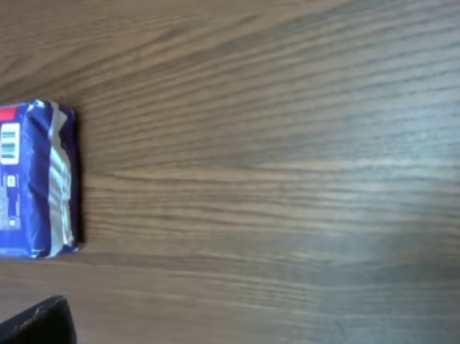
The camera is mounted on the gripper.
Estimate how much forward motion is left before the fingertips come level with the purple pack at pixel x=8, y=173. 9.5 inches
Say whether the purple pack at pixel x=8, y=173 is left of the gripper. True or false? true
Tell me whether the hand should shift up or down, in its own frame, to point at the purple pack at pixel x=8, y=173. down
